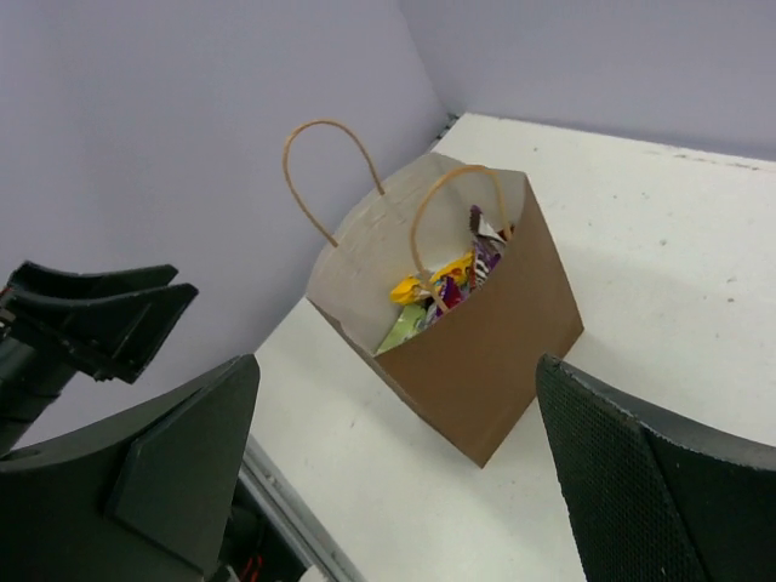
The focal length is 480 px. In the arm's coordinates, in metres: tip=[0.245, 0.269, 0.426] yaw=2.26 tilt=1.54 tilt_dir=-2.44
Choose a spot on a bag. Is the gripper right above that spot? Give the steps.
Bag: at (497, 352)
Spot straight below the gripper: (592, 561)
Error right in the image ≈ -0.025 m
Error up in the image ≈ 0.150 m
Image right, in the arm's axes = (cos(yaw), sin(yaw)) = (cos(2.26), sin(2.26)) = (-0.636, 0.772)
Image up, in the arm's axes = (-sin(yaw), cos(yaw)) = (-0.772, -0.636)
Move = error right · image right + error up · image up = -0.025 · (-0.636, 0.772) + 0.150 · (-0.772, -0.636) = (-0.100, -0.115) m
Target = tip + move = (0.245, 0.269) + (-0.100, -0.115) = (0.145, 0.154) m
Distance to move = √((-0.100)² + (-0.115)²) = 0.152 m
Lined up (within 0.02 m)? 0.152 ≥ 0.02, so no
